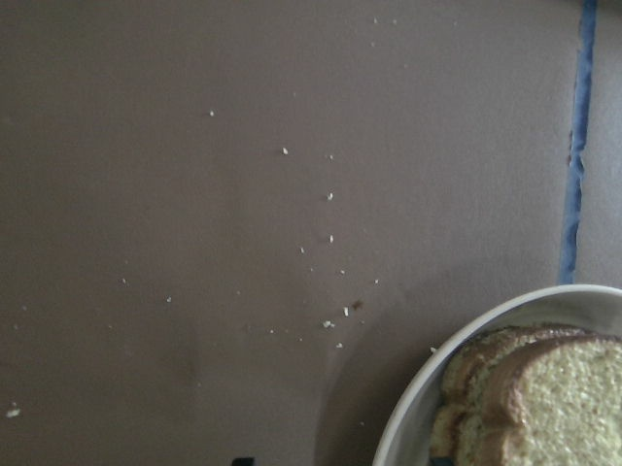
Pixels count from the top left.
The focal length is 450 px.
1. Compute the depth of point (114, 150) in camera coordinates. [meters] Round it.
That's 0.18 meters.
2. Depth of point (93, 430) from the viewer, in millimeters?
The camera is 177 millimeters from point (93, 430).
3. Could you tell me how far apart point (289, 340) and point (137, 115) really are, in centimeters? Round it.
11 centimeters or so.
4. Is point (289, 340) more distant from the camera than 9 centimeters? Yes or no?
yes
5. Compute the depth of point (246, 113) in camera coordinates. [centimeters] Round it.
Depth: 19 centimeters.
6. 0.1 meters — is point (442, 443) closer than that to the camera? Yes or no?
no
